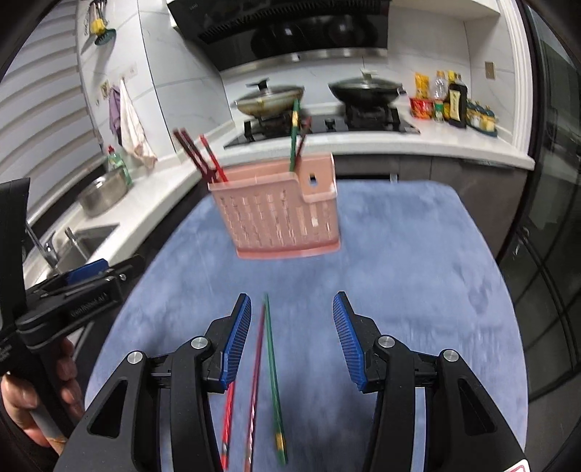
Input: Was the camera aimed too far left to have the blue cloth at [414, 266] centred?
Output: yes
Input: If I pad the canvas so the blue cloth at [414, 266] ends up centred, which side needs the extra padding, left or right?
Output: right
